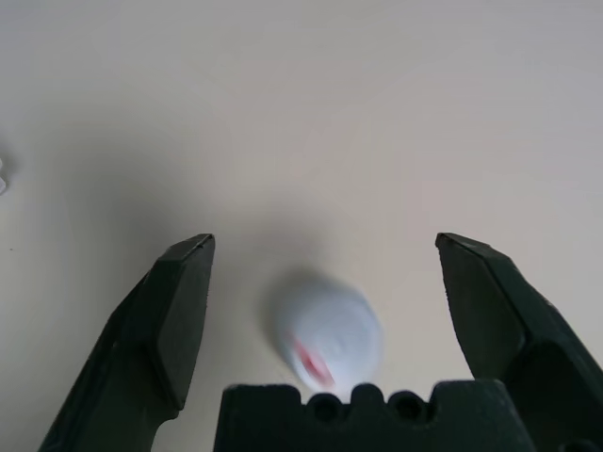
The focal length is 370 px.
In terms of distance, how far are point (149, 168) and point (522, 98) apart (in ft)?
0.993

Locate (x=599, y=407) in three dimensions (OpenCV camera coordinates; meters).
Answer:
(0.052, 0.031, 0.063)

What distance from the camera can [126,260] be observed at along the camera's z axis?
0.652 ft

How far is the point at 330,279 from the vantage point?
0.213 m

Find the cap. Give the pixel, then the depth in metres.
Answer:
[332, 335], 0.199 metres

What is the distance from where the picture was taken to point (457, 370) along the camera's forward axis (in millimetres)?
204

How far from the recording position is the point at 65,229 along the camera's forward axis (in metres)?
0.200

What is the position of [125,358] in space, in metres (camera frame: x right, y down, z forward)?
(-0.034, 0.026, 0.073)

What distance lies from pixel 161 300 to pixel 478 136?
27.5 centimetres

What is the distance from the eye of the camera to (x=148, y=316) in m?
0.081

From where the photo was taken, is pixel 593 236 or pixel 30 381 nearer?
pixel 30 381

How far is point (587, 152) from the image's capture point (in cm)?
29.6

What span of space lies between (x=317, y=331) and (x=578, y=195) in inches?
9.01

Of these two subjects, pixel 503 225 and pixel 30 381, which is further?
pixel 503 225

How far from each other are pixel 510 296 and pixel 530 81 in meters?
0.318

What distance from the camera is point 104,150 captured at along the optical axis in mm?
224

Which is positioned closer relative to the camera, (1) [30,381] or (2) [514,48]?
(1) [30,381]

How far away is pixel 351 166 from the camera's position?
25.0 centimetres
